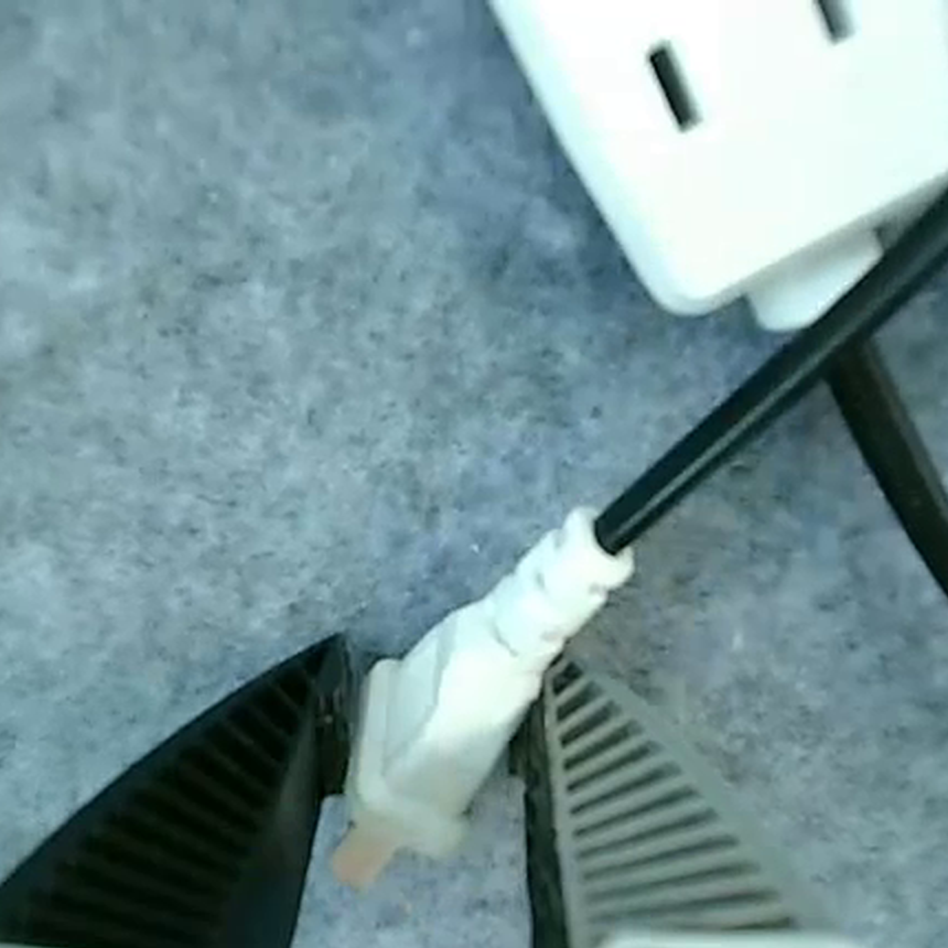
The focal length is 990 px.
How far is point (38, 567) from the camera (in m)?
0.12
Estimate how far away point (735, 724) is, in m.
0.12
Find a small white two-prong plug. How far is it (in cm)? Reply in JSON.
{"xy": [459, 693], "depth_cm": 10.6}
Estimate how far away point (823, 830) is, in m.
0.13
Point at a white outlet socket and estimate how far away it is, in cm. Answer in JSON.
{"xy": [759, 133], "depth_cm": 7.9}
